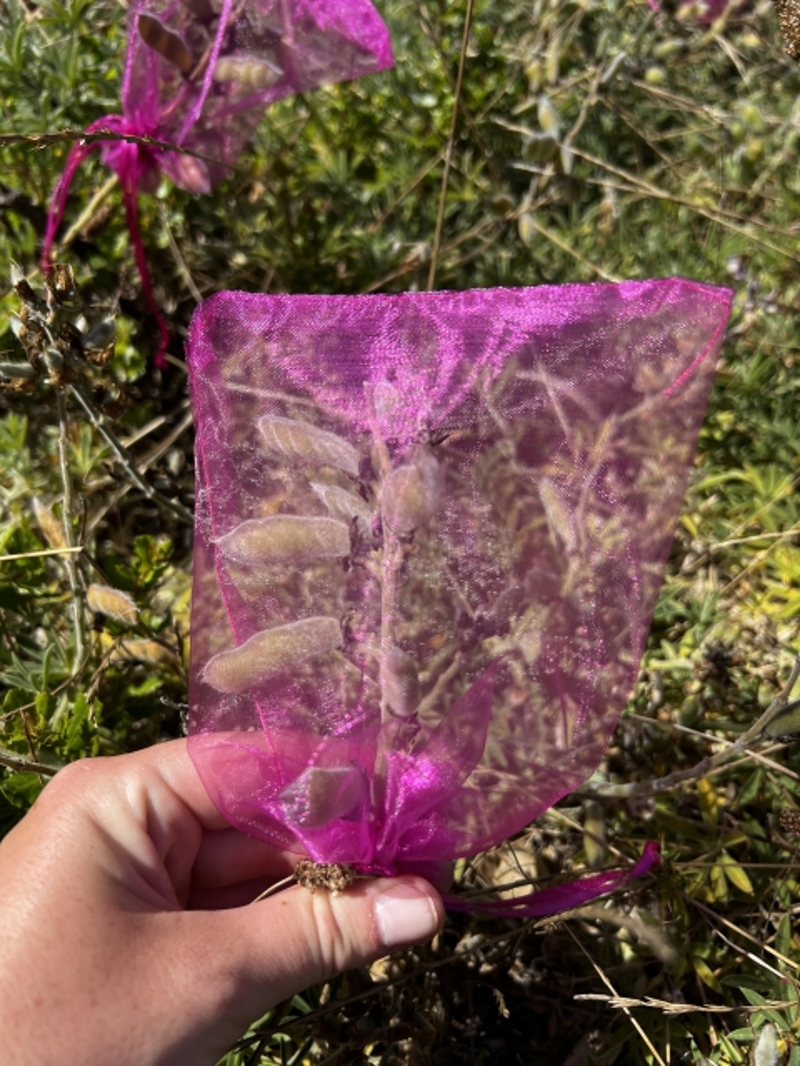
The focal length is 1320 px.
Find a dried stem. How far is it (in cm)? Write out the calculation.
Pixel: (385, 563)
Edges: (372, 397), (389, 720)
Apparent size = √((389 − 372)² + (720 − 397)²) = 323 px
Real size ≈ 6.6 cm
Depth = focal length × real size ÷ apparent size = 1320 × 6.6 ÷ 323 = 27.0 cm
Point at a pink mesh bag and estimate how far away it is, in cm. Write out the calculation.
Pixel: (434, 553)
Edges: (309, 853), (539, 288)
Apparent size = √((539 − 309)² + (853 − 288)²) = 610 px
Real size ≈ 12.5 cm
Depth = focal length × real size ÷ apparent size = 1320 × 12.5 ÷ 610 = 27.0 cm
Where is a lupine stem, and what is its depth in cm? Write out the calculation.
Pixel: (69, 532)
Edges: (59, 388), (79, 668)
Apparent size = √((79 − 59)² + (668 − 388)²) = 281 px
Real size ≈ 7.0 cm
Depth = focal length × real size ÷ apparent size = 1320 × 7.0 ÷ 281 = 32.9 cm
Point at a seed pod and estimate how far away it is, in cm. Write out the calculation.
Pixel: (272, 653)
Edges: (204, 680), (340, 627)
Apparent size = √((340 − 204)² + (680 − 627)²) = 146 px
Real size ≈ 3.0 cm
Depth = focal length × real size ÷ apparent size = 1320 × 3.0 ÷ 146 = 27.1 cm
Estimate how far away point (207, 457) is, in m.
0.28
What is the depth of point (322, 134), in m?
0.48
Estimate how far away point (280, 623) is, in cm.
27.4
